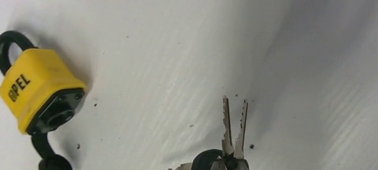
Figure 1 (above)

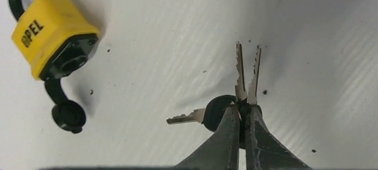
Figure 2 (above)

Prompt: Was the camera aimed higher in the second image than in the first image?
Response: No.

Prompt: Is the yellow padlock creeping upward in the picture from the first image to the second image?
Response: Yes.

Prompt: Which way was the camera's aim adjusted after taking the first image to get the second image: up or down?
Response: Down.

